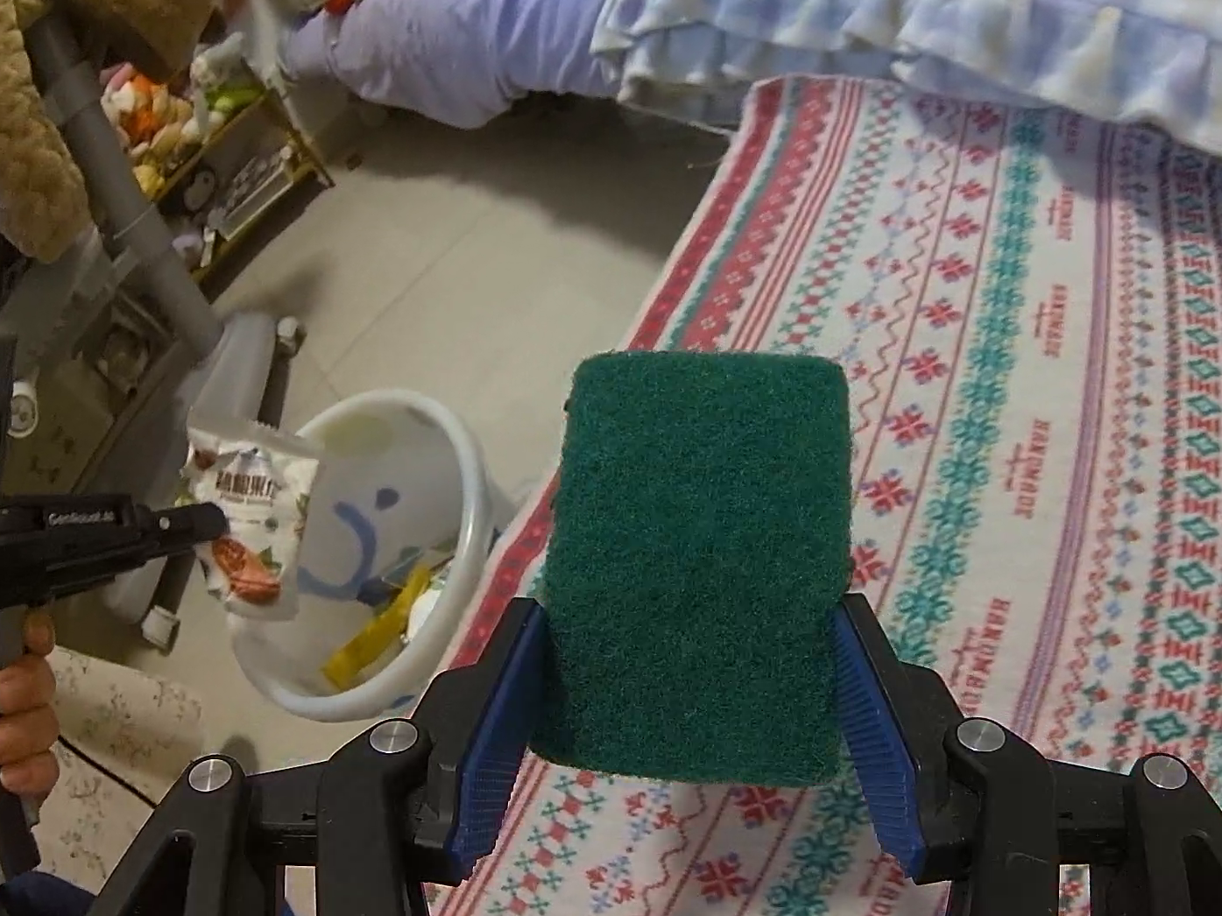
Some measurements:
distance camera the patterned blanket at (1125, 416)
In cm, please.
The camera is 18.9 centimeters from the patterned blanket at (1125, 416).
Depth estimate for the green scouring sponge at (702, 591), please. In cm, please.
About 10.8 centimeters.
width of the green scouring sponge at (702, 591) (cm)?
5.8 centimeters, roughly.
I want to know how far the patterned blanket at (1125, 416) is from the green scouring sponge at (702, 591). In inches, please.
About 7.7 inches apart.
